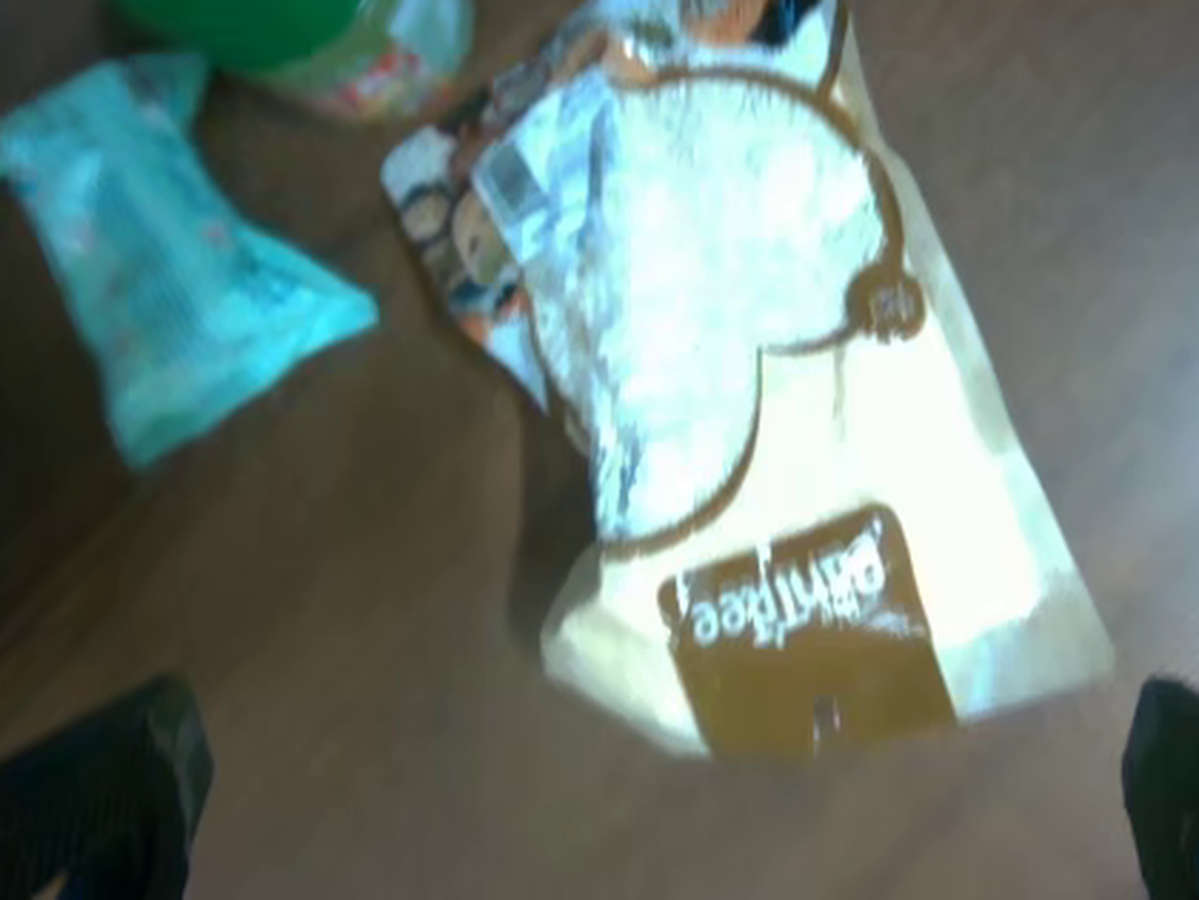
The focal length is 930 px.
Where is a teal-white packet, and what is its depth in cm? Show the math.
Position in the image: (204, 310)
Edges: (61, 87), (257, 392)
Size in the image = √((257 - 61)² + (392 - 87)²) = 363 px
Real size ≈ 10.8 cm
Depth = focal length · real size / size in the image = 930 · 10.8 / 363 = 27.7 cm
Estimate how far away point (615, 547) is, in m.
0.239
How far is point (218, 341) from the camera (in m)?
0.269
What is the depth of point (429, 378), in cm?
29.5
